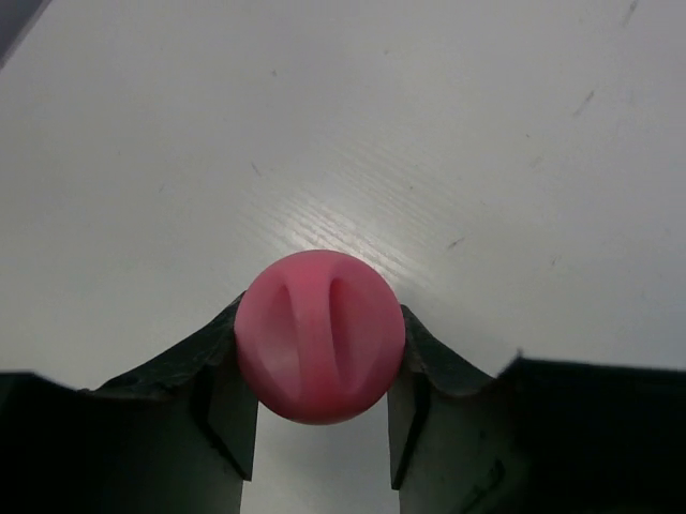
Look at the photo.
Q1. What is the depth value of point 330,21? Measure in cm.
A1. 24.0 cm.

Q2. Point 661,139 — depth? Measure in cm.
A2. 21.6 cm.

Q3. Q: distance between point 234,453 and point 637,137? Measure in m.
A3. 0.246 m.

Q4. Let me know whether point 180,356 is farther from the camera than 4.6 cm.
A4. Yep.

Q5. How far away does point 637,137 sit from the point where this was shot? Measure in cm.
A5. 21.7 cm.

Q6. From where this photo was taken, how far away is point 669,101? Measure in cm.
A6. 21.8 cm.

